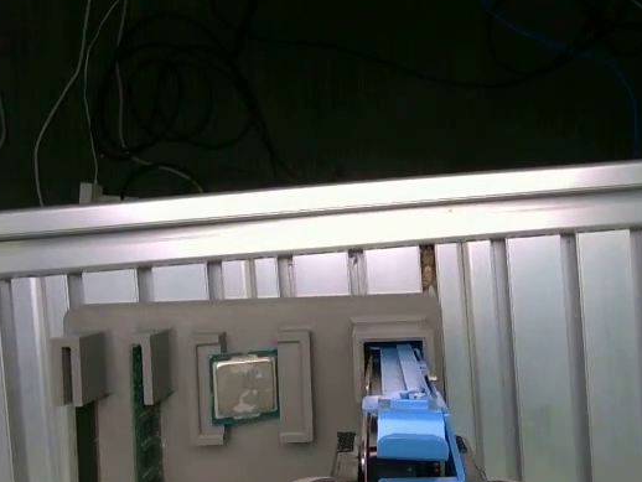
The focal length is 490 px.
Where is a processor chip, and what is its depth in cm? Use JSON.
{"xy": [243, 388], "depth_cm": 25.5}
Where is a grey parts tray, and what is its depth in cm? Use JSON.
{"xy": [316, 314], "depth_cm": 26.8}
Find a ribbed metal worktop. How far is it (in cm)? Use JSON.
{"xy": [600, 333], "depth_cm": 27.7}
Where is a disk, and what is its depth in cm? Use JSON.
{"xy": [413, 457], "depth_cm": 12.1}
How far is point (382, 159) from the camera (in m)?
1.10
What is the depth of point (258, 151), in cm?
110.0
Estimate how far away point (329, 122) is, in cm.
109.8
